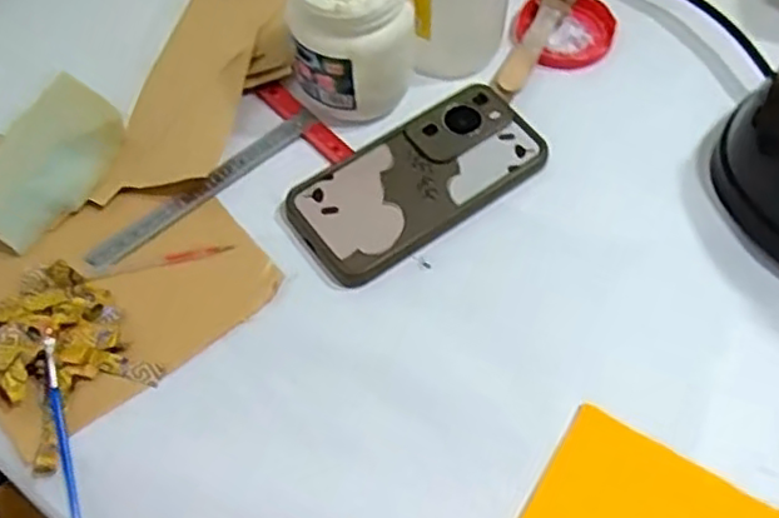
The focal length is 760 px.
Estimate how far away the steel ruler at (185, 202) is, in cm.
47.9
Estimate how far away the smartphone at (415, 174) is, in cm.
48.1
